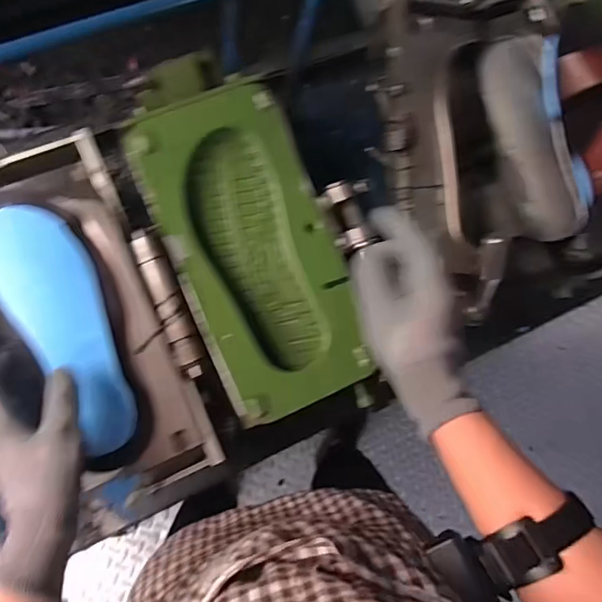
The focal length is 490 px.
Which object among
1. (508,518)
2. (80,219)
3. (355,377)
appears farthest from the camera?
(355,377)

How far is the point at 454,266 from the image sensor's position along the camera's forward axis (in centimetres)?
58.1

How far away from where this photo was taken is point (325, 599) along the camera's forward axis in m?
0.332

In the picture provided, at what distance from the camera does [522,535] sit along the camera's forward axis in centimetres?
35.9

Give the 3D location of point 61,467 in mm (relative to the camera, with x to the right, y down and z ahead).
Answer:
(-189, 131, 373)

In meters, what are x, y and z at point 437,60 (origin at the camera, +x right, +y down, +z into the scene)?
(0.160, -0.285, 0.590)

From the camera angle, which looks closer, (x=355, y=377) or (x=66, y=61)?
(x=355, y=377)

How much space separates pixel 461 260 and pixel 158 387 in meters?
0.364

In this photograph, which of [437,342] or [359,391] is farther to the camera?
[359,391]

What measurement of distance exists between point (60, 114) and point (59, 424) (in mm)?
1173

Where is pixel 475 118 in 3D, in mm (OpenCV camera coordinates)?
(235, -250, 688)

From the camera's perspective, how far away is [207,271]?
0.505 metres

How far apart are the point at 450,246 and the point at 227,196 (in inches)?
10.34

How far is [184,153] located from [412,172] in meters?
0.265

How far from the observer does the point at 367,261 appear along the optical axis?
442 millimetres

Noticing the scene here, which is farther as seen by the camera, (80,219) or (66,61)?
(66,61)

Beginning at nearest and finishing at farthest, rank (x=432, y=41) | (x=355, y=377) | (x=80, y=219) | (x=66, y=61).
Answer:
(x=80, y=219), (x=355, y=377), (x=432, y=41), (x=66, y=61)

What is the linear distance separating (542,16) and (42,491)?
76.4 cm

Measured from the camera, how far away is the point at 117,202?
491 mm

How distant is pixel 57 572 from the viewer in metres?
0.362

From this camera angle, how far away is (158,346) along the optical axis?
0.484 m

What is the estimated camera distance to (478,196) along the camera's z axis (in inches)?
28.33
